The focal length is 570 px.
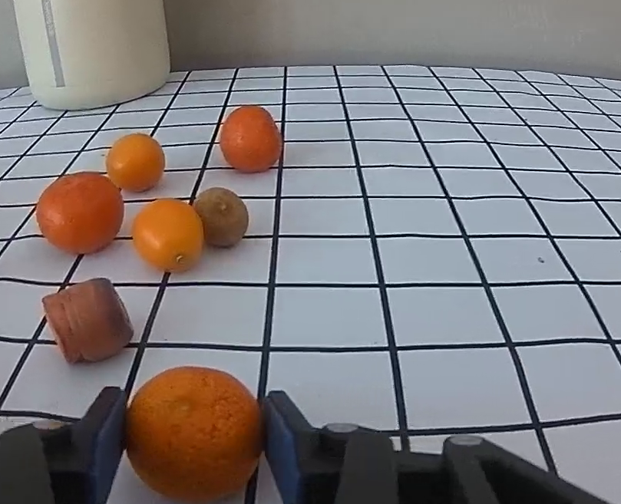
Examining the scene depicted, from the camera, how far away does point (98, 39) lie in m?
0.415

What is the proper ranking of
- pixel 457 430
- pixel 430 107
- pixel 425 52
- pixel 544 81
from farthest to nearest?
pixel 425 52, pixel 544 81, pixel 430 107, pixel 457 430

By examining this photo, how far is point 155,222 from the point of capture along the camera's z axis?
0.235 meters

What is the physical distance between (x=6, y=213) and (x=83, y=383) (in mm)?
161

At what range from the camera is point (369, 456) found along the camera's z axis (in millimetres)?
86

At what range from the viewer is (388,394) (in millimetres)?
187

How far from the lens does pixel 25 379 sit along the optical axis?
188 millimetres

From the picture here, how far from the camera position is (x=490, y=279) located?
243 mm

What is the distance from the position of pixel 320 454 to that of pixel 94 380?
0.121 meters

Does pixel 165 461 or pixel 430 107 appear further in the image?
pixel 430 107

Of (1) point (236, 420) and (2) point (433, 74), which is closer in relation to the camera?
(1) point (236, 420)

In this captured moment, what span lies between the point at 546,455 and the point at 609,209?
187mm

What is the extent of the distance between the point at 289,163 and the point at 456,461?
0.274 m

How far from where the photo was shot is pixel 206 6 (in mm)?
525

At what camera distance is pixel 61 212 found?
0.791 feet

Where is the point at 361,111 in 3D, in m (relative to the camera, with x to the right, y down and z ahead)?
(0.040, -0.104, 0.421)

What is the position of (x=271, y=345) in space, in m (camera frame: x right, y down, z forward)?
(-0.014, 0.034, 0.208)
